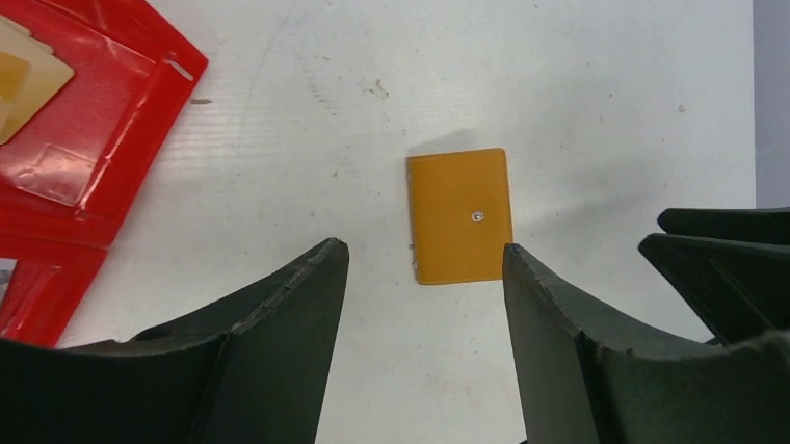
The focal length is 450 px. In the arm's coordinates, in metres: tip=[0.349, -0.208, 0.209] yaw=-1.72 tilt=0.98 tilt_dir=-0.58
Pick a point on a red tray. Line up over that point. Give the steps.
Red tray: pixel (78, 157)
Going straight down, the gripper lands at: (284, 216)
Gap right in the image ~ -0.116 m
Gap up in the image ~ 0.037 m
Image right, in the arm's axes = (cos(yaw), sin(yaw)) = (cos(-1.72), sin(-1.72)) = (-0.149, -0.989)
Image up, in the arm's axes = (-sin(yaw), cos(yaw)) = (0.989, -0.149)
Move = gap right * image right + gap up * image up = -0.116 * (-0.149, -0.989) + 0.037 * (0.989, -0.149) = (0.054, 0.109) m
Goal = tip + move = (0.349, -0.208) + (0.054, 0.109) = (0.403, -0.099) m
Distance to move = sqrt(0.054**2 + 0.109**2) = 0.122 m
Already lined up (within 0.02 m)? 0.122 >= 0.02, so no
